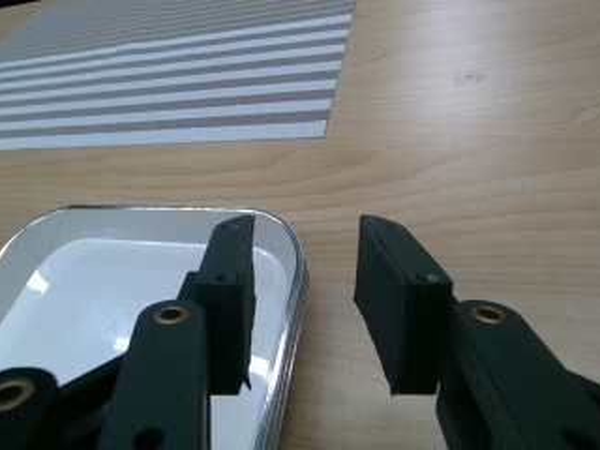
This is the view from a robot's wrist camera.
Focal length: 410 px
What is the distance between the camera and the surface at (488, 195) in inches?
7.6
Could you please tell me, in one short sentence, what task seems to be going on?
An open, empty gripper is poised over a table, perhaps about to grasp the rim of something.
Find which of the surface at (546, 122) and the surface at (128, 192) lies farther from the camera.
surface at (128, 192)
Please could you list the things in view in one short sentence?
There is a white tray with a shiny rim, a striped mat, a wooden table and a black two-fingered gripper.
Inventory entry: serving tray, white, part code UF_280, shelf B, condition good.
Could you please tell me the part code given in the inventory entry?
UF_280
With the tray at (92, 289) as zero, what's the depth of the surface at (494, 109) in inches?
1.2
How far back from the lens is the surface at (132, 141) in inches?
11.1
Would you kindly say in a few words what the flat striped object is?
A woven placemat, by its look
